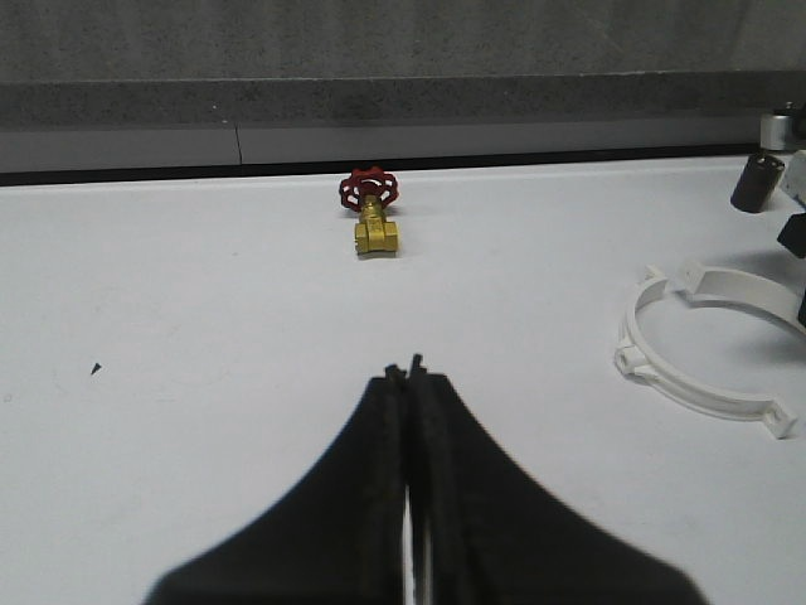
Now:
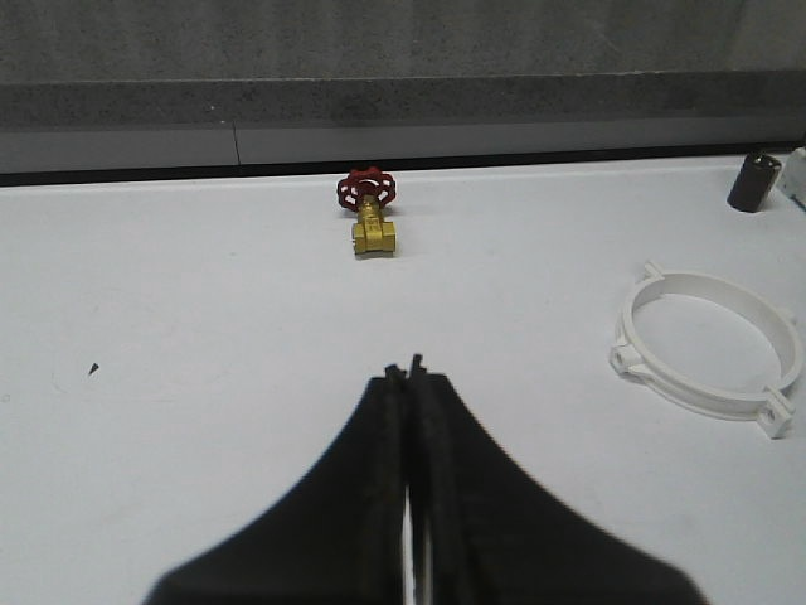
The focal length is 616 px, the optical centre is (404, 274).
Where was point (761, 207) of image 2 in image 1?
[764, 207]
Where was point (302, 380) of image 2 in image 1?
[304, 380]
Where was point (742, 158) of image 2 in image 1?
[745, 158]
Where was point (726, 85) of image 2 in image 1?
[729, 85]
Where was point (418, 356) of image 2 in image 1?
[418, 356]
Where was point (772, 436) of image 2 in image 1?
[778, 436]
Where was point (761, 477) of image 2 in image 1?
[766, 478]
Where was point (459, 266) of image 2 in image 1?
[461, 266]
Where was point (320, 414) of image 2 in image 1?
[322, 414]
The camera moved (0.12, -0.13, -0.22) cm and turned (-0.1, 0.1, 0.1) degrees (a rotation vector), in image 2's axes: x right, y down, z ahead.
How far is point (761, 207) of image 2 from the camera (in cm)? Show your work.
In image 1: (764, 207)
Lens distortion: small
Corrected for the turn = (764, 207) rotated by (0.1, -0.1, -0.1) degrees = (763, 205)
Parallax in x = 763 − 761 = 2 px, too small to triangulate
Estimated depth ≈ 58.7 cm
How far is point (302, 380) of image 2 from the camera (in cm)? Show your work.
In image 1: (304, 380)
Lens distortion: small
Corrected for the turn = (304, 380) rotated by (0.1, -0.1, -0.1) degrees = (303, 379)
Parallax in x = 303 − 302 = 1 px, too small to triangulate
Estimated depth ≈ 41.1 cm
